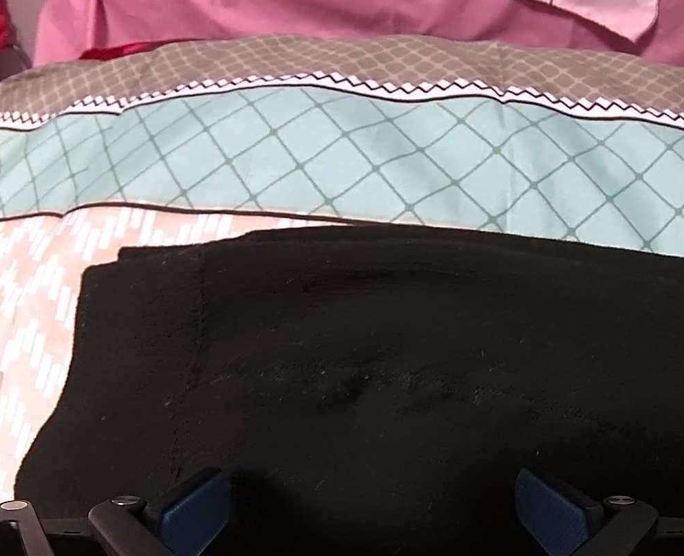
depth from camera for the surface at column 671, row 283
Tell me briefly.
Roughly 18.0 cm from the viewpoint.
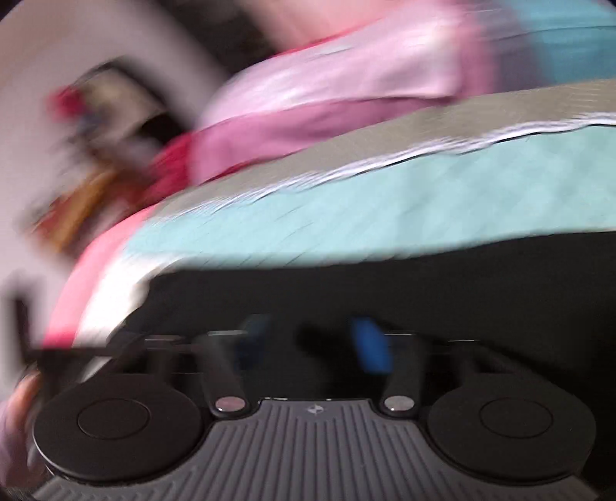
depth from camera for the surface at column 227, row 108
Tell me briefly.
Roughly 104.4 cm from the viewpoint.
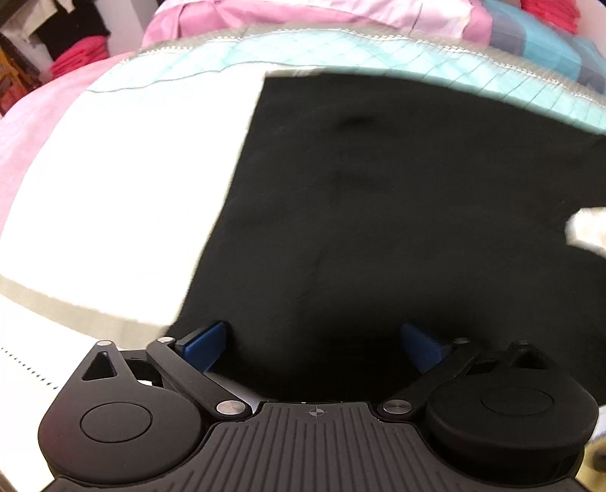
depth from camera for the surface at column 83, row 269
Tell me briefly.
Roughly 18.0 cm from the viewpoint.
